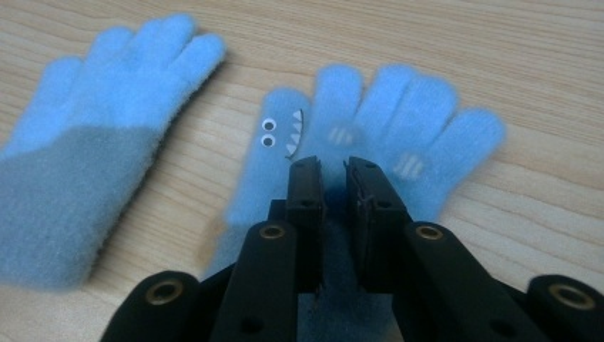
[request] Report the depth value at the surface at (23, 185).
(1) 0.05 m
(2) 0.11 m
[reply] 2
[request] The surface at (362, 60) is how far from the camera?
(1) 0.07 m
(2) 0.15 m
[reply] 2
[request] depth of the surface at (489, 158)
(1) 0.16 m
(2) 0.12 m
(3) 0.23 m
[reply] 2
